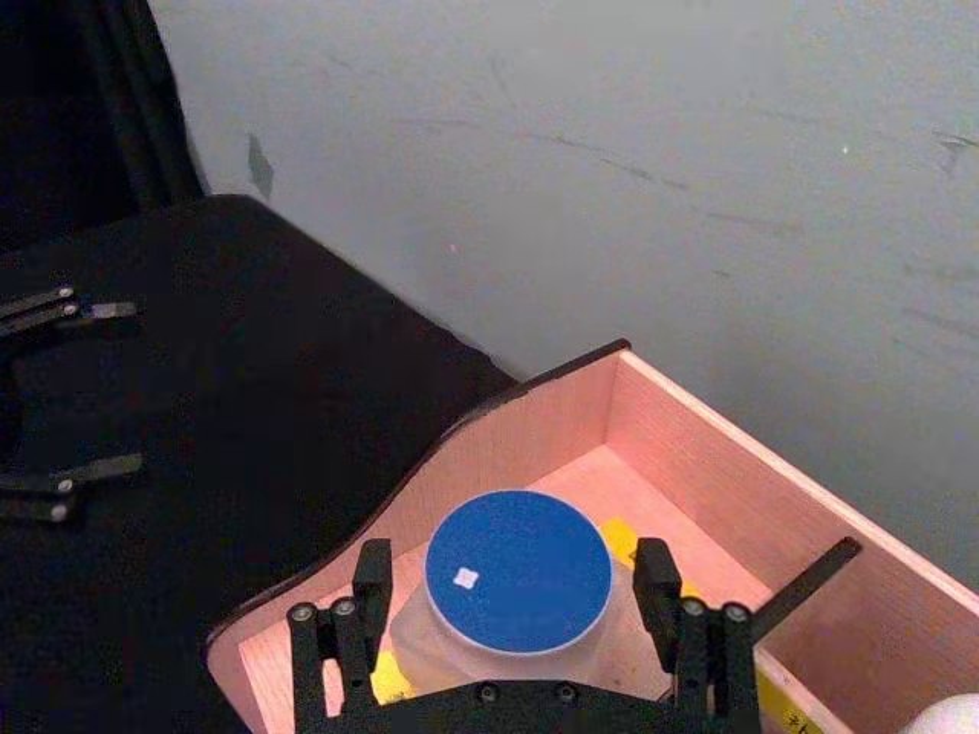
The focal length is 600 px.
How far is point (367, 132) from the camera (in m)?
0.464
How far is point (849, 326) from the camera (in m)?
0.246
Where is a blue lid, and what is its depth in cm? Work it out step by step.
Location: (519, 571)
Edge pixels: (426, 572), (612, 572)
Size in the image = 612 − 426 = 186 px
Actual size ≈ 4.4 cm
Depth = focal length × actual size / size in the image = 600 × 4.4 / 186 = 14.2 cm
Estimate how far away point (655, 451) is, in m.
0.252
